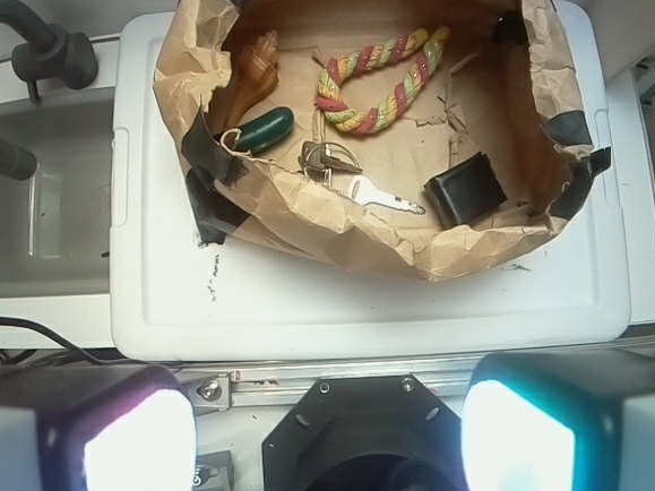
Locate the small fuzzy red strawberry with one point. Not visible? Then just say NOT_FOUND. NOT_FOUND
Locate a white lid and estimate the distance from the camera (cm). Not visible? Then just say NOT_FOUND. (368, 309), 29.0 centimetres
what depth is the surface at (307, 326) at That's 28.6 centimetres.
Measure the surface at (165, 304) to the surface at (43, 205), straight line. Around 13.8 centimetres.
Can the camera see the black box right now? Yes
